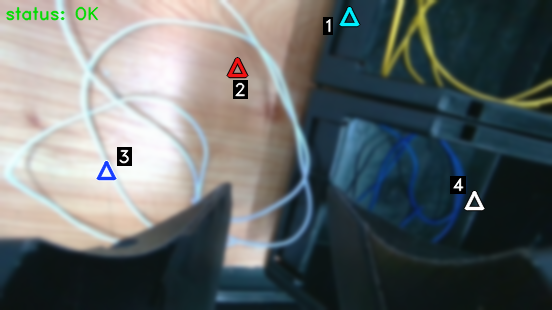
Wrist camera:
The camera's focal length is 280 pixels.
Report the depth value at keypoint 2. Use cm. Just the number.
16.4
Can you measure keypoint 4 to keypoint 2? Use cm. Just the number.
20.8
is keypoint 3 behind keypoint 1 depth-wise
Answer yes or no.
yes
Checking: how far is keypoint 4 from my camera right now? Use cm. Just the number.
22.1
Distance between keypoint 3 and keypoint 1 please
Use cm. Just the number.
16.0
